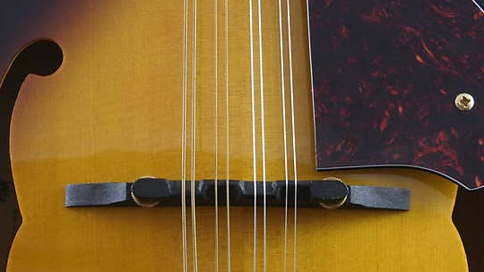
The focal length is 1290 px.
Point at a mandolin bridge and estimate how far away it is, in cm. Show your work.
Pixel: (237, 193)
Opposite edges: (64, 191), (409, 196)
Size in the image = √((409 - 64)² + (196 - 191)²) = 345 px
Physical size ≈ 11.2 cm
Depth = focal length · physical size / size in the image = 1290 · 11.2 / 345 = 41.9 cm
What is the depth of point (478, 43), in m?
0.435
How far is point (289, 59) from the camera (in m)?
0.436
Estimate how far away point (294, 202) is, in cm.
42.0
